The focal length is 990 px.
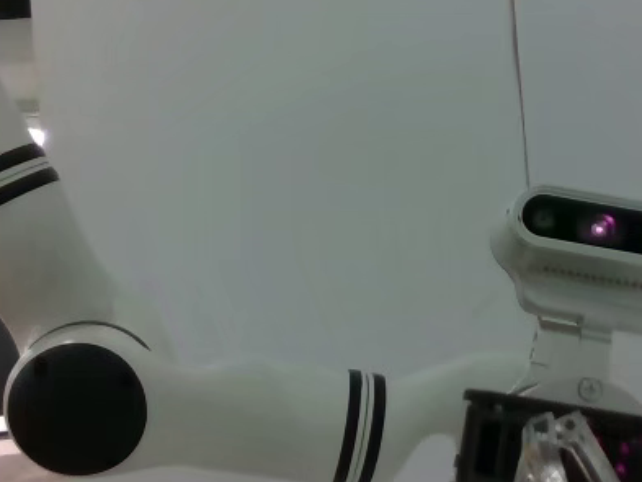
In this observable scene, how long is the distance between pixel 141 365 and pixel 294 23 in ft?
1.364

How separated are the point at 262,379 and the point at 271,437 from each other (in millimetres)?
27

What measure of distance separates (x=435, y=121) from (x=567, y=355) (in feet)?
1.272

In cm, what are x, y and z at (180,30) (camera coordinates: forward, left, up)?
(79.2, 11.1, 16.7)

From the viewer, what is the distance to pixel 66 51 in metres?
0.793

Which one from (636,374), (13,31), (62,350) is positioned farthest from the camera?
(13,31)

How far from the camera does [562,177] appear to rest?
783mm

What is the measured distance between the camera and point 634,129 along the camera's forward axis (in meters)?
0.782

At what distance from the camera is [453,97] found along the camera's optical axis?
785 millimetres

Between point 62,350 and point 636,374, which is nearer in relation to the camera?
point 62,350

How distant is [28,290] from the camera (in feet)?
1.478

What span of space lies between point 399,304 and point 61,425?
0.395 meters

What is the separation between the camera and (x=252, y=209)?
787 mm

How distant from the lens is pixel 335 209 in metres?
0.787

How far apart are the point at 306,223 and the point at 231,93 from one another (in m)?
0.118

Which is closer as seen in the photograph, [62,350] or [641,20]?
[62,350]

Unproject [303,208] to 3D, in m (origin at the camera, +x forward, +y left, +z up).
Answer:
(0.787, 0.014, 0.026)

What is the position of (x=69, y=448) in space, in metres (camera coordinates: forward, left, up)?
(0.434, 0.107, -0.089)

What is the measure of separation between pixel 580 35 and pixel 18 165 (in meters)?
0.494

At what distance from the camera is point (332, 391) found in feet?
1.600

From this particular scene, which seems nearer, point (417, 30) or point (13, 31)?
point (417, 30)

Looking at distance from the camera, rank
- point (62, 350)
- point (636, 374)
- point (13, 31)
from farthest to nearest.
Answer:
point (13, 31), point (636, 374), point (62, 350)

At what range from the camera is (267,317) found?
786mm
